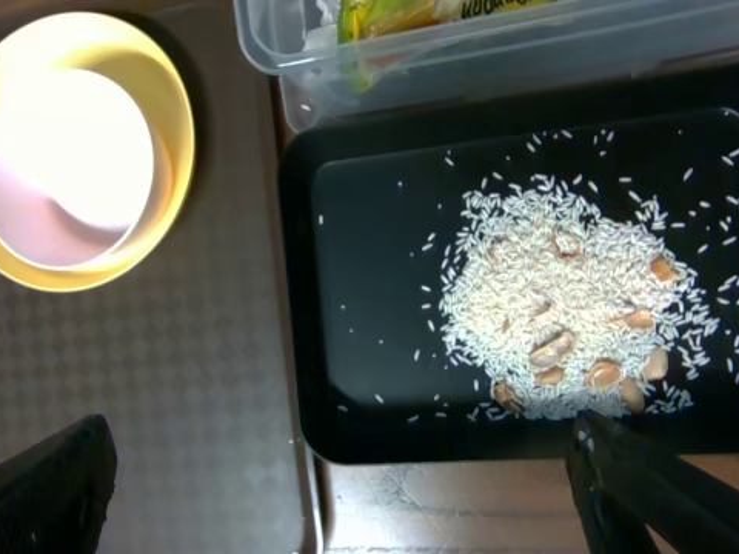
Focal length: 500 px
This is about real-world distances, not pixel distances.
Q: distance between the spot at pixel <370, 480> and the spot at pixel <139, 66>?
30.7 cm.
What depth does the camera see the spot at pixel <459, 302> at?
30.0 cm.
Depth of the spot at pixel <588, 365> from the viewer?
29.0 cm.
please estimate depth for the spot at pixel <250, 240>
31.6 cm.
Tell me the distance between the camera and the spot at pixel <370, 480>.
30.7 cm.
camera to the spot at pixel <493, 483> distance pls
30.0 cm.
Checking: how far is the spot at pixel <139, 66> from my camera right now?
32.1 cm.
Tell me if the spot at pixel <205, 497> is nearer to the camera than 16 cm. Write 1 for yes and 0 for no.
0
